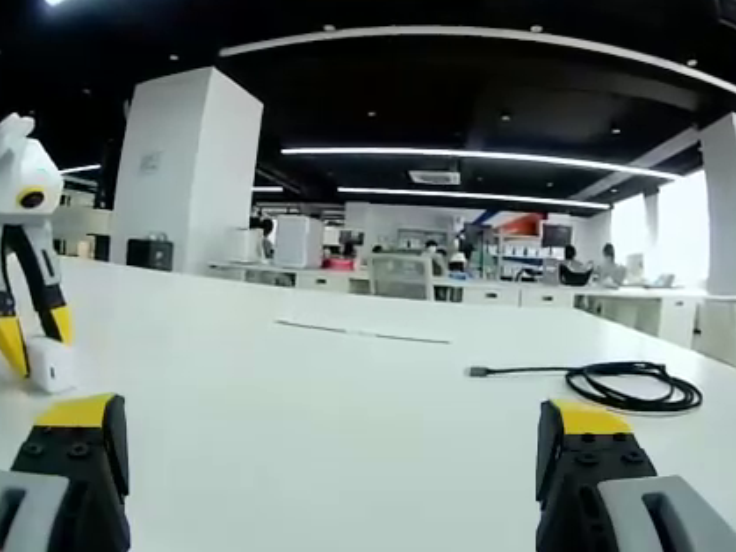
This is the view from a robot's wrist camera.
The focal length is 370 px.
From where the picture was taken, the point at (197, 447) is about 8 inches away.
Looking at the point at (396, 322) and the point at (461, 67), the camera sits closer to the point at (396, 322).
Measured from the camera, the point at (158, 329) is 18 inches away.
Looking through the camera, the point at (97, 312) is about 19 inches away.
